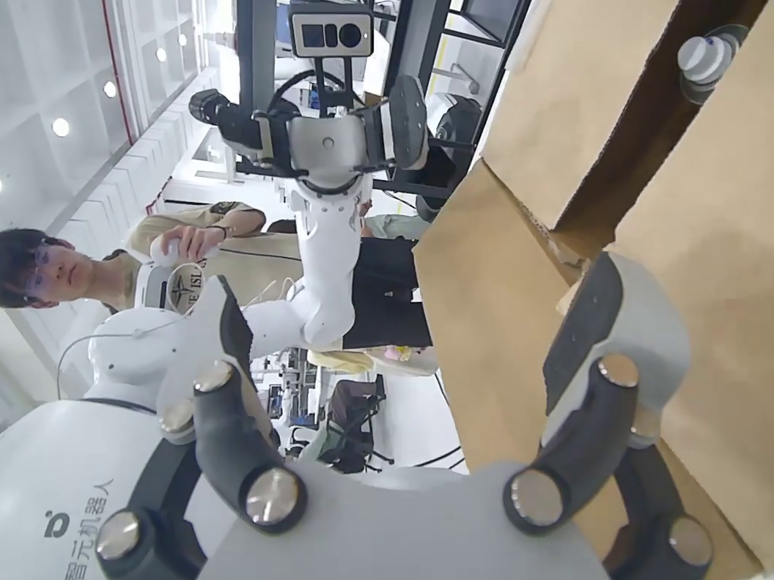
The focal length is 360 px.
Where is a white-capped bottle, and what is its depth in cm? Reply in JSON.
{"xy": [702, 58], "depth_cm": 16.7}
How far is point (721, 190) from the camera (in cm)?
12.3
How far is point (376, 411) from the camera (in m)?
2.770
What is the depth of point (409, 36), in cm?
78.5
